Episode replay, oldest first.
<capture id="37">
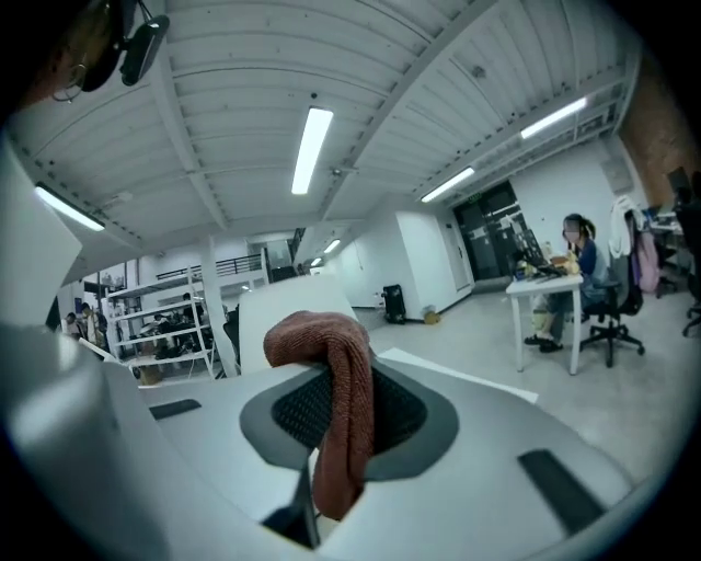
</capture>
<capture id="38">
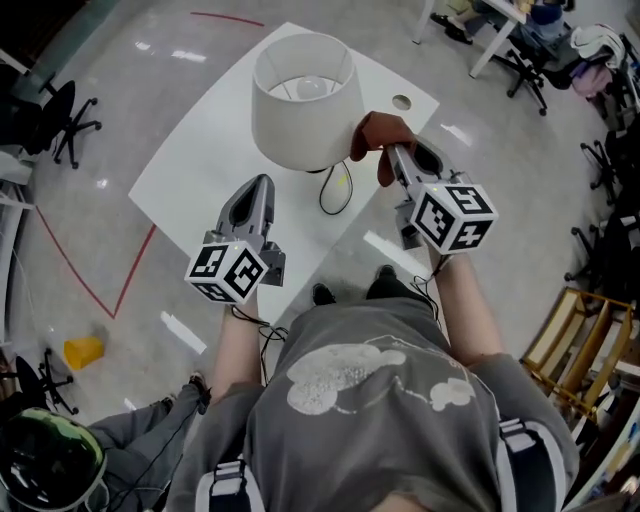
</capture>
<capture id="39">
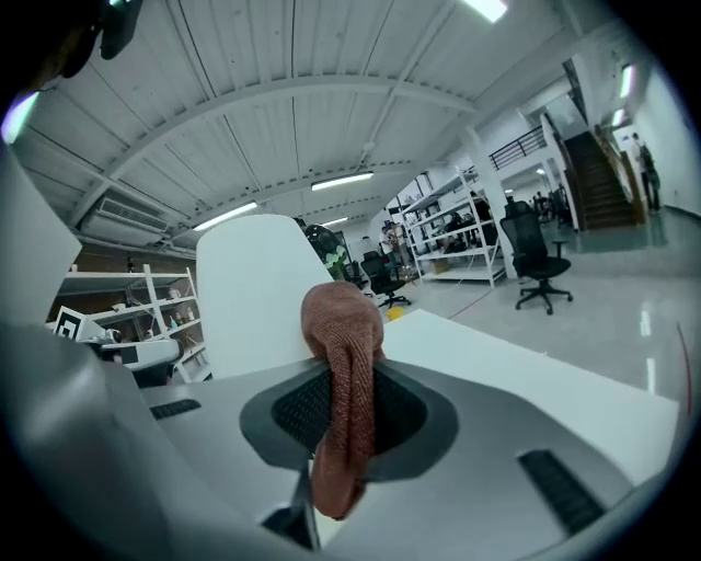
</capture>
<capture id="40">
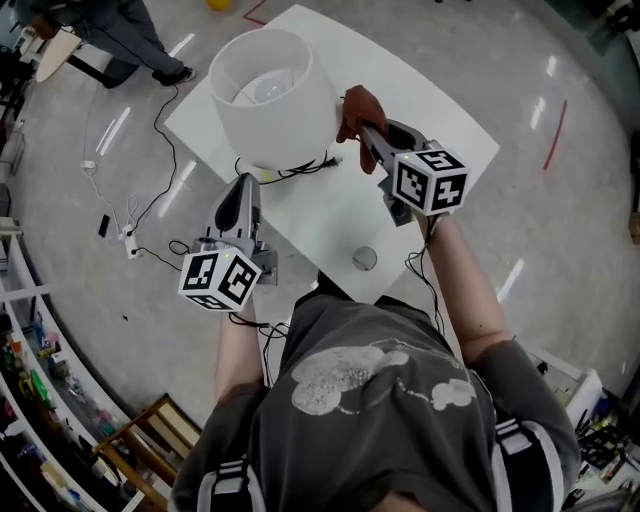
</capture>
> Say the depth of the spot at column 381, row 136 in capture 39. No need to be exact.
2.2 m from the camera.
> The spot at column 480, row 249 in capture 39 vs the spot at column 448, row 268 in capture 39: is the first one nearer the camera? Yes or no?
Yes
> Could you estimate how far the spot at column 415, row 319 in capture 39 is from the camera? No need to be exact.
Depth: 0.6 m.
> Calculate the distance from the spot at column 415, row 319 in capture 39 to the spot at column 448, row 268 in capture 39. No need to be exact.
I'd say 3.5 m.
